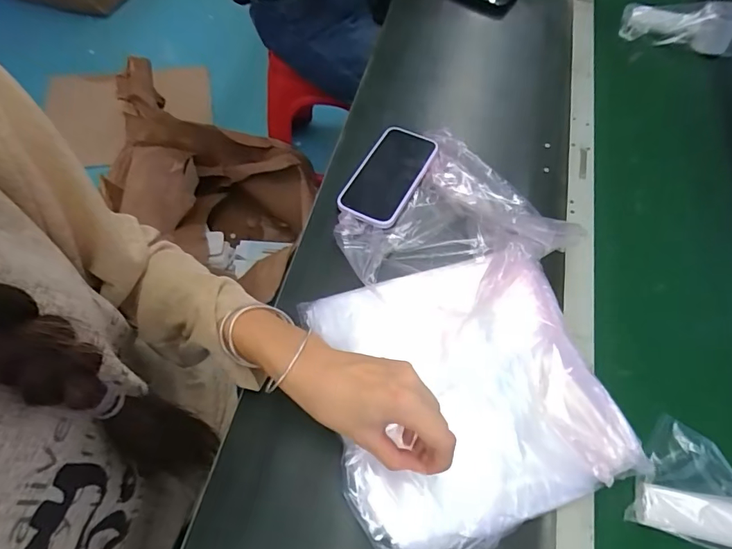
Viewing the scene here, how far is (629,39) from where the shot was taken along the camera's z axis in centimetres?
71.2

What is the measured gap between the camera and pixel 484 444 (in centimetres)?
38.4

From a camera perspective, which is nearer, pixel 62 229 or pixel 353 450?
pixel 62 229

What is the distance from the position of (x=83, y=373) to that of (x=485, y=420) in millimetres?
301

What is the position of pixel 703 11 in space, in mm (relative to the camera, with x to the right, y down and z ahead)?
(523, -406, 670)

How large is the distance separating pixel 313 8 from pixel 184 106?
41.42 inches

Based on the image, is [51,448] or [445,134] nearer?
[51,448]

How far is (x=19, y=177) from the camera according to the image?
29.2 centimetres

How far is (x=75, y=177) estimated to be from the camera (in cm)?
32.6

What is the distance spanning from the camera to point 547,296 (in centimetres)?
45.7

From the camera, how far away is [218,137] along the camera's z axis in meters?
1.24

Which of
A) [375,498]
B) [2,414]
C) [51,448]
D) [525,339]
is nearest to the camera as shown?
[2,414]

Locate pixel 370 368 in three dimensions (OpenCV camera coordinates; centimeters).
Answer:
(0.4, 7.1, 34.5)

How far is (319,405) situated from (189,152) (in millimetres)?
1205

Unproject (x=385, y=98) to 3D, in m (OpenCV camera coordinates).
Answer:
(0.029, -0.246, 0.635)

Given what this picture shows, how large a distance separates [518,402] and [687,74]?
2.090 ft

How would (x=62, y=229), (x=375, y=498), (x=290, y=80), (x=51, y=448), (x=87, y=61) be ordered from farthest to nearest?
(x=87, y=61) > (x=290, y=80) > (x=375, y=498) > (x=62, y=229) > (x=51, y=448)

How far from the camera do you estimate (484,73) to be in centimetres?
65.1

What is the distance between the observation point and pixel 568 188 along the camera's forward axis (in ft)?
1.86

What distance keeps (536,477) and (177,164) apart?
1186 millimetres

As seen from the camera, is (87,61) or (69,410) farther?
(87,61)

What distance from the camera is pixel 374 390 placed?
12.93 inches

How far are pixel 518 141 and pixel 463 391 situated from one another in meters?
0.38
